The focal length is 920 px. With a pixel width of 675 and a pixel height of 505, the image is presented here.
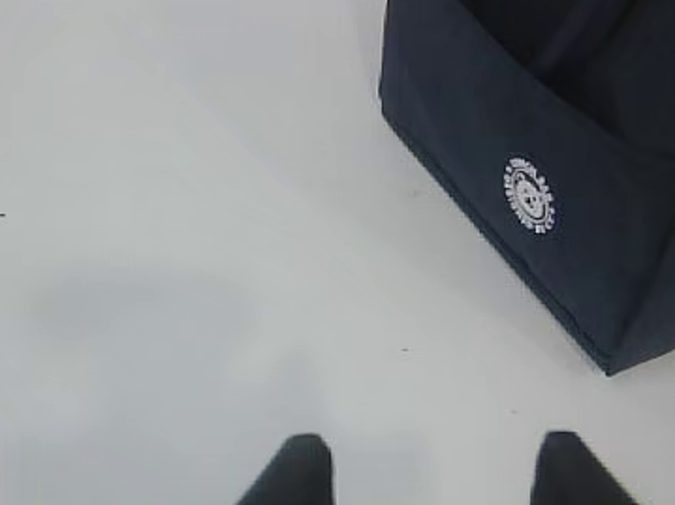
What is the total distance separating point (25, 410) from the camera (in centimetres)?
40.2

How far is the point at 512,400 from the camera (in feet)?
1.27

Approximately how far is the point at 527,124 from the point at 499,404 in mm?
118

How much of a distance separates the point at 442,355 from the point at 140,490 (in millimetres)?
137

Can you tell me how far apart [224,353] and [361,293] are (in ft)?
0.22

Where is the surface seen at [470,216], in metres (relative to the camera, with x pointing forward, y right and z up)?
(0.450, 0.066, 0.018)

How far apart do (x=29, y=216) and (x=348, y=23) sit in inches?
8.72

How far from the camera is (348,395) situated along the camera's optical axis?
395 millimetres

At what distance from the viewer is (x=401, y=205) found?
46.6 centimetres

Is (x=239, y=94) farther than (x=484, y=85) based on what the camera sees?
Yes

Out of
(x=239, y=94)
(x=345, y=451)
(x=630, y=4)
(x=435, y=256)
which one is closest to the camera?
(x=630, y=4)

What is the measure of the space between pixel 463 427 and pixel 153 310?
152 millimetres

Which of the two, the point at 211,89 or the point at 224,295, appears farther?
the point at 211,89

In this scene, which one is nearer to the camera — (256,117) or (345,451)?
(345,451)

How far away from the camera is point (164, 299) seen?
43.6 cm

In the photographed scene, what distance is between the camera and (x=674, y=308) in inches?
14.12

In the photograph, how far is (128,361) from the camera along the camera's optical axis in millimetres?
415

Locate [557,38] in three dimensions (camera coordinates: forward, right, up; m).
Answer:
(0.333, 0.080, 0.078)

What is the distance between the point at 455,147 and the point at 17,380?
0.22 m

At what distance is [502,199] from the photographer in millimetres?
408

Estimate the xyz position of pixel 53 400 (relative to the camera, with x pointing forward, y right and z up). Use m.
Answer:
(0.404, -0.119, -0.063)

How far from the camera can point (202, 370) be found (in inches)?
16.08

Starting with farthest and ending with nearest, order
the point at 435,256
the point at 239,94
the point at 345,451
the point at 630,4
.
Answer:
the point at 239,94 > the point at 435,256 > the point at 345,451 > the point at 630,4
